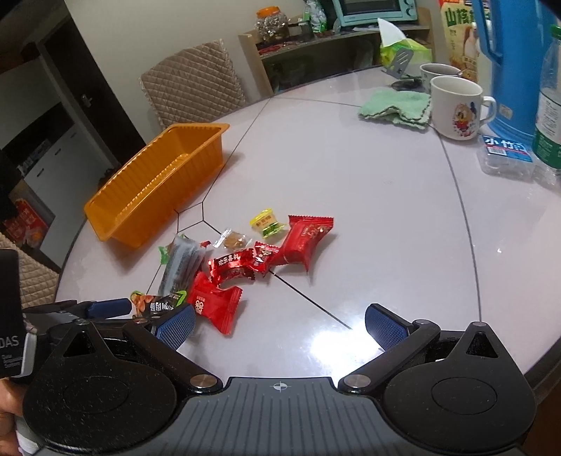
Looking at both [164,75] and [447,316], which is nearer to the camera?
[447,316]

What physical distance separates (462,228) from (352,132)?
0.806 ft

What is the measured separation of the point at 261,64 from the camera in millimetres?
852

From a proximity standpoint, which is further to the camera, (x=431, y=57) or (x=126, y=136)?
(x=126, y=136)

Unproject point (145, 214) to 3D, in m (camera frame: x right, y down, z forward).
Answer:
(-0.202, -0.042, 0.355)

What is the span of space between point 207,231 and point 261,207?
0.08 metres

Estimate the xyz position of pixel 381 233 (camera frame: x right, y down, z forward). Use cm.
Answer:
(10.8, -0.9, 26.4)

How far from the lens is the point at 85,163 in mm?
2213

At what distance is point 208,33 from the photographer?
3.236 ft

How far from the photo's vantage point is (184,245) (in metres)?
0.28

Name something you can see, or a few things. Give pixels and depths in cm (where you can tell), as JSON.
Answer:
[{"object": "blue thermos", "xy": [511, 63]}, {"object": "quilted chair", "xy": [196, 87], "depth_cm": 101.2}, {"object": "water bottle", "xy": [547, 115]}, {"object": "green cloth", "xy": [392, 105], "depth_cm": 36.4}]

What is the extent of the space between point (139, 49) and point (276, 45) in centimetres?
72.6

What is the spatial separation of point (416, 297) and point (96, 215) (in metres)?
0.51

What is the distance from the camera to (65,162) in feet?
6.21

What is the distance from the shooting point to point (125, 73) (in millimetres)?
1000

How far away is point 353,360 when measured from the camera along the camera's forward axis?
0.20 m

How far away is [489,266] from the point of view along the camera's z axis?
19.8 centimetres

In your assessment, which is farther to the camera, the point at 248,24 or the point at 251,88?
the point at 251,88
